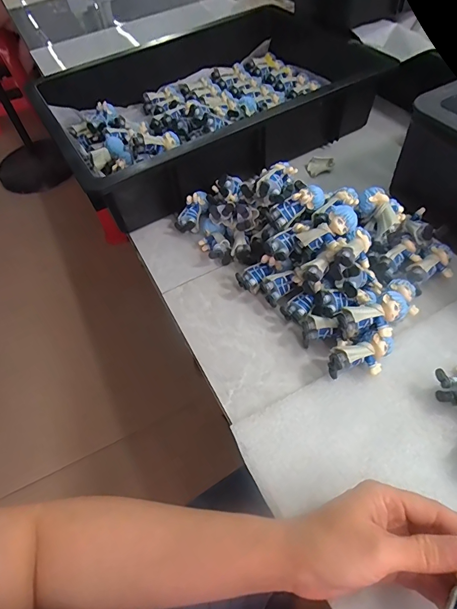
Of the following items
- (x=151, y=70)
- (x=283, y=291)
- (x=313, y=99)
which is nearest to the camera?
(x=283, y=291)

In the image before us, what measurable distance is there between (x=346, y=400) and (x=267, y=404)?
70mm

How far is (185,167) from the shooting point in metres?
0.45

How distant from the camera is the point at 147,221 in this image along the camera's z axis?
497mm

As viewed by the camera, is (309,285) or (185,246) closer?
(309,285)

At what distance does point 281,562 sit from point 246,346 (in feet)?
0.62

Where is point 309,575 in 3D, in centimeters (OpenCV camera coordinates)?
(4.9, 16.5, 23.0)

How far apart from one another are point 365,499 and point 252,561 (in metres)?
0.08

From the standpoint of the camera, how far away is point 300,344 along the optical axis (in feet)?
1.23

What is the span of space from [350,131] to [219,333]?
0.40 meters

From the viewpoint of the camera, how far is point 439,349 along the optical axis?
358 mm

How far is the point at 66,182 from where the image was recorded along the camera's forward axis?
1.96m

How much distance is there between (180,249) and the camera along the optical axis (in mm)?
473

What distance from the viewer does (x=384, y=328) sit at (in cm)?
33.4

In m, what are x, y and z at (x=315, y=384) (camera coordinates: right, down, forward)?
(0.080, 0.074, 0.349)

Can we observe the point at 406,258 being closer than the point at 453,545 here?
No

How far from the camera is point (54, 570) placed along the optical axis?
26.5 centimetres

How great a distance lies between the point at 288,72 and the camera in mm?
665

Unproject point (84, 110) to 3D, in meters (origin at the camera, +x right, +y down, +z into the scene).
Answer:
(-0.239, -0.324, 0.630)

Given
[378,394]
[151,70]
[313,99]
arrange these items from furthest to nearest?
[151,70] > [313,99] > [378,394]

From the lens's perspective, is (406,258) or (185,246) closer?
(406,258)

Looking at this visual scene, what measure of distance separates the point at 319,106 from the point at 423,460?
44.1cm

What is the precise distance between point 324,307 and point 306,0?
0.61m
